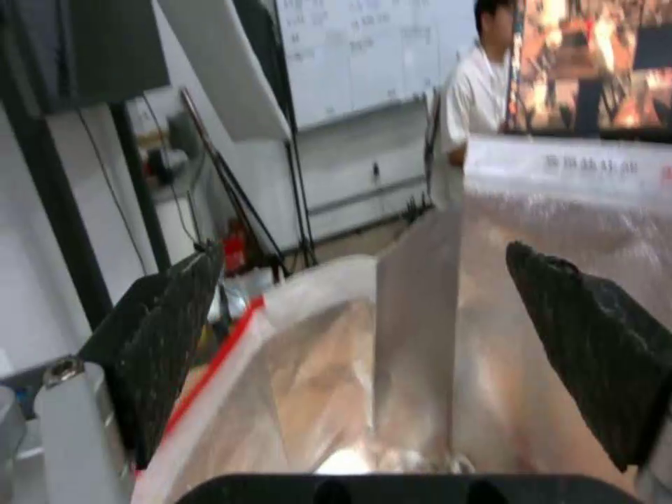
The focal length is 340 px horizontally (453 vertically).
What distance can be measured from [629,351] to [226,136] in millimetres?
2769

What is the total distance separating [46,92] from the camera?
480 millimetres

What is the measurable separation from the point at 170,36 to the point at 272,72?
123.3 cm

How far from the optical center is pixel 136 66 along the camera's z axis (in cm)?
89.3

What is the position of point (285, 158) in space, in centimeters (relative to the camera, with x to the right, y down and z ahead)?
(-41.6, -56.0, 274.7)

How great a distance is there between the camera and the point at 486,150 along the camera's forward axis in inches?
11.53

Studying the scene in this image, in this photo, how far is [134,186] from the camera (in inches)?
46.15

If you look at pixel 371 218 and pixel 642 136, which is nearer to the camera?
pixel 642 136

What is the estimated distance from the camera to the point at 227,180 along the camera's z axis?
260.0 centimetres

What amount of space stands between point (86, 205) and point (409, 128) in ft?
8.418

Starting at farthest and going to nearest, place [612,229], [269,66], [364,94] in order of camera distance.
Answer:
1. [364,94]
2. [269,66]
3. [612,229]

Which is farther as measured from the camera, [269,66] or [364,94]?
[364,94]

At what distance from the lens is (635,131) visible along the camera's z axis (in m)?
1.030

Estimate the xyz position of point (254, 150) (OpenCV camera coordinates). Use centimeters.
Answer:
(-65.3, -59.5, 267.6)

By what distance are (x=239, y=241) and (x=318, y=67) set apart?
1.164 metres

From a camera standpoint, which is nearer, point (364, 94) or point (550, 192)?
point (550, 192)

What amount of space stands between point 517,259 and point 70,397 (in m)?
0.122

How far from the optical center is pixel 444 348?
1.137ft

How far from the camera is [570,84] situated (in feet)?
3.608

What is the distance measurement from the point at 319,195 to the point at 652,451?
2878 mm

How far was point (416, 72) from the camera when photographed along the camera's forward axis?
276.3cm

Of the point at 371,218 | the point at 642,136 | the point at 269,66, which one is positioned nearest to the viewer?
the point at 642,136

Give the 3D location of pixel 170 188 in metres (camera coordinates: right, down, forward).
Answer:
(-0.844, -0.237, 1.715)
